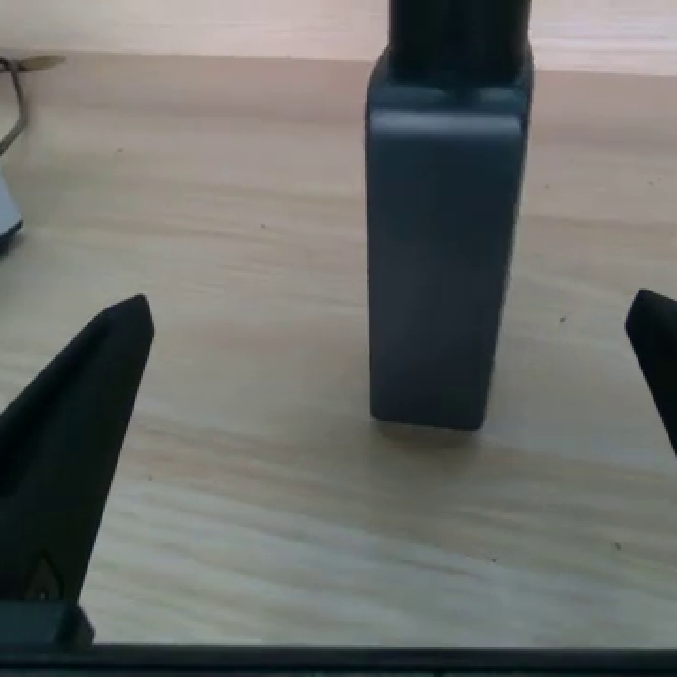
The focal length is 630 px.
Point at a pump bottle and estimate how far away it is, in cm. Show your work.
Location: (446, 245)
Endpoints: (367, 215), (516, 215)
Size in the image = 516 - 367 = 149 px
True size: about 3.4 cm
Distance from the camera = focal length * true size / size in the image = 630 * 3.4 / 149 = 14.4 cm
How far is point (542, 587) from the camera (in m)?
0.167
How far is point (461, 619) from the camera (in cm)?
16.2
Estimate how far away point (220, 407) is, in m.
0.224
